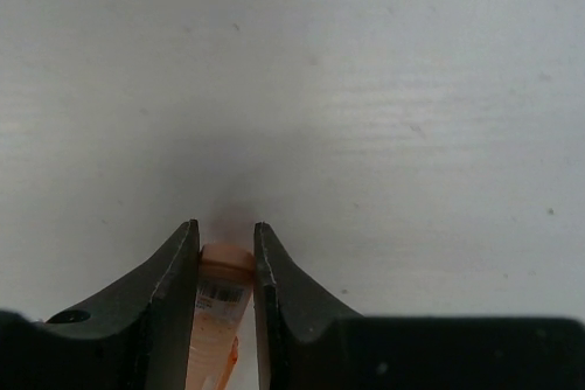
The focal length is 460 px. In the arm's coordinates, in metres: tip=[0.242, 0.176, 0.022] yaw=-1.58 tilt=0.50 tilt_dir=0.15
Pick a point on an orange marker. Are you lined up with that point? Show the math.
Orange marker: at (227, 265)
Spot straight below the gripper: (227, 235)
Gap right in the image ≈ 0.001 m
Gap up in the image ≈ -0.002 m
Image right, in the arm's axes = (cos(yaw), sin(yaw)) = (cos(-1.58), sin(-1.58)) = (-0.009, -1.000)
Image up, in the arm's axes = (-sin(yaw), cos(yaw)) = (1.000, -0.009)
Move = gap right × image right + gap up × image up = 0.001 × (-0.009, -1.000) + (-0.002) × (1.000, -0.009) = (-0.002, -0.001) m
New position = tip + move = (0.242, 0.176) + (-0.002, -0.001) = (0.240, 0.175) m
Distance to move = √((-0.002)² + (-0.001)²) = 0.002 m
Lined up (within 0.02 m)? 0.002 < 0.02, so yes
